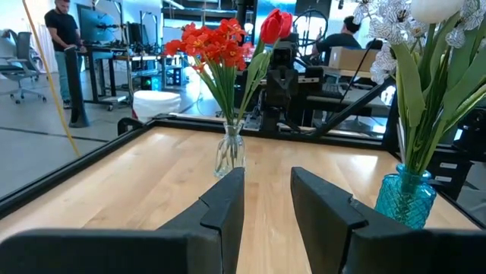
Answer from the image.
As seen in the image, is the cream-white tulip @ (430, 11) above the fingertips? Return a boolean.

true

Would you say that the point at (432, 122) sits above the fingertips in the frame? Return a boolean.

true

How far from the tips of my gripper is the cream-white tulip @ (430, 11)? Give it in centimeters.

about 22.5 cm

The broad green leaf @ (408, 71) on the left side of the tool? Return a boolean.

false

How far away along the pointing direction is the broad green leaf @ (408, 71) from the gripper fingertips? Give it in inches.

about 5.6 in

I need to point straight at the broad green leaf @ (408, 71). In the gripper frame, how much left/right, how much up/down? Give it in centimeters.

right by 14.4 cm, then up by 3.8 cm

